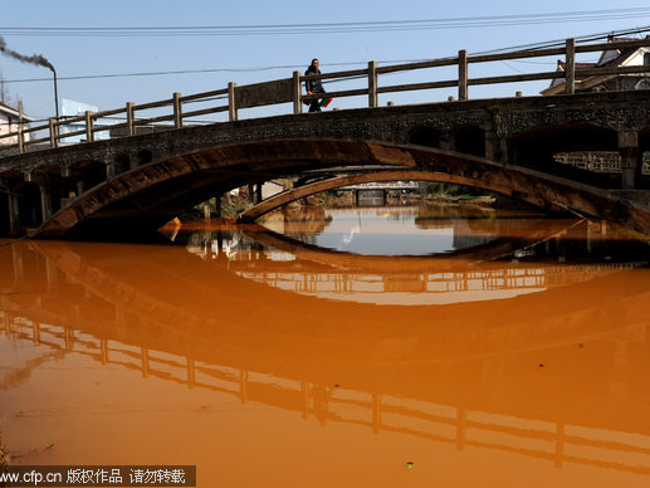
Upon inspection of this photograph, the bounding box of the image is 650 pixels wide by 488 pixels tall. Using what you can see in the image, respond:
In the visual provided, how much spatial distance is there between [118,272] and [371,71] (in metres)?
7.17

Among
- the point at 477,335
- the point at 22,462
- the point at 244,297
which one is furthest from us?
the point at 244,297

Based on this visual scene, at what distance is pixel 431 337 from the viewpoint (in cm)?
593

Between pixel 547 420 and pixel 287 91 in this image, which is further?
pixel 287 91

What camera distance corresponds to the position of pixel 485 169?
1125cm

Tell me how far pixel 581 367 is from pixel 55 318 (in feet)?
21.3

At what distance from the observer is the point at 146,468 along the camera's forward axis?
3.23m

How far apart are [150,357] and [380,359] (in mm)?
2342

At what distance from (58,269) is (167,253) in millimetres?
3336

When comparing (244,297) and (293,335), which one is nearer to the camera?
(293,335)

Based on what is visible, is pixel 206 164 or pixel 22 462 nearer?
pixel 22 462

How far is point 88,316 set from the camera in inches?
290

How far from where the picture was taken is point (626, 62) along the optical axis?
31.1 metres

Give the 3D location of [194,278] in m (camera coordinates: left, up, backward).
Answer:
(2.57, -0.68, -10.44)

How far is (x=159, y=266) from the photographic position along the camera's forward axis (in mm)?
12380

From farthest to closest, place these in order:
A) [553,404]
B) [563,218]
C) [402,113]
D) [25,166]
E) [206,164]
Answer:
[563,218] → [25,166] → [206,164] → [402,113] → [553,404]

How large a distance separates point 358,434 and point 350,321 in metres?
3.26

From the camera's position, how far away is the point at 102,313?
750cm

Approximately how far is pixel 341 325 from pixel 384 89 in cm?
684

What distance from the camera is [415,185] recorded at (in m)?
65.1

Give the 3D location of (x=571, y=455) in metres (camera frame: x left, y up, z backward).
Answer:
(-1.53, -1.32, -3.21)

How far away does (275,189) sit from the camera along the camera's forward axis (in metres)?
39.6

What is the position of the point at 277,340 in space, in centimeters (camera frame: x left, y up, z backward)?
(53, -108, -592)
